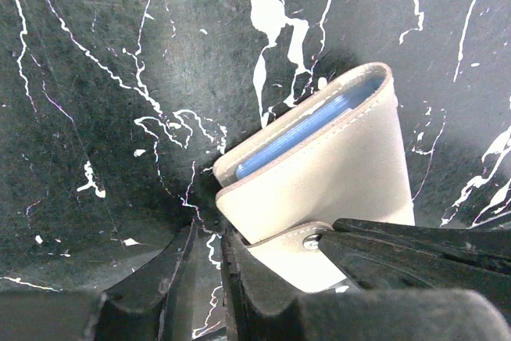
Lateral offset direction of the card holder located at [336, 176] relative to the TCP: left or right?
right
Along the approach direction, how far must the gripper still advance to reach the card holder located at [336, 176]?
7 millimetres
